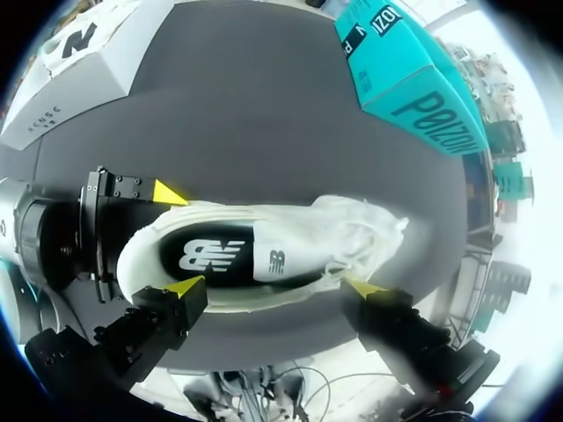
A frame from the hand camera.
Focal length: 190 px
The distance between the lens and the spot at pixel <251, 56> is 20.1 centimeters.
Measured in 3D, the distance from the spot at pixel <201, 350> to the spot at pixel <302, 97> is 37.7 centimeters.
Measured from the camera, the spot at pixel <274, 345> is 21.4 centimeters away.
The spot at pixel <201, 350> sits 18.7 centimeters from the camera.
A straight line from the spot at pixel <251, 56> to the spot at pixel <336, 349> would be 50.1 centimeters long.
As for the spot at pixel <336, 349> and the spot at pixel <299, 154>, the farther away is the spot at pixel <336, 349>.
